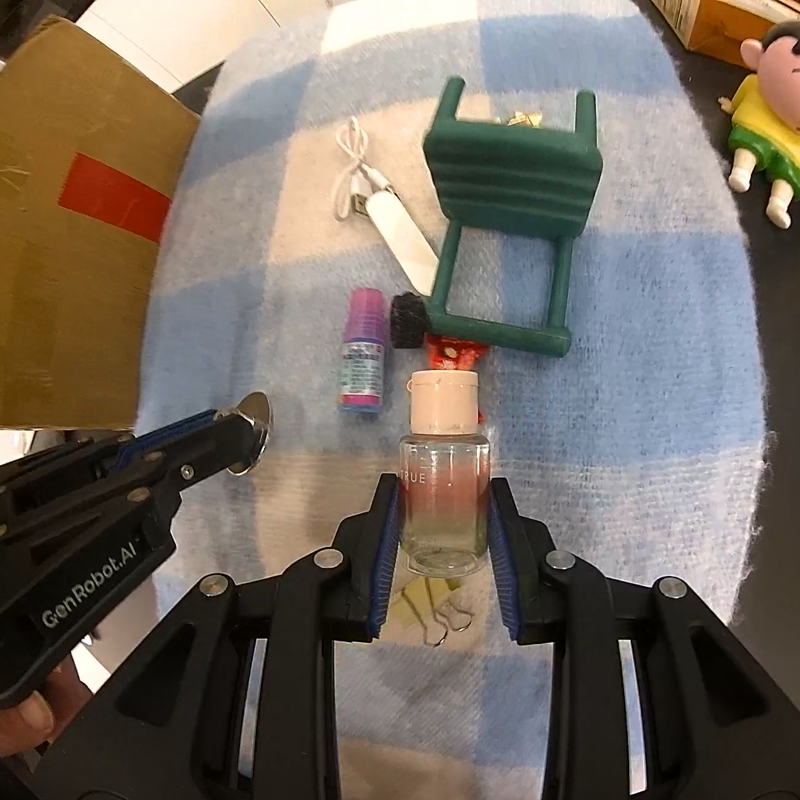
estimated width of the small bottle near column 443, row 488 (inches)	1
depth reading for the small bottle near column 443, row 488 (inches)	4
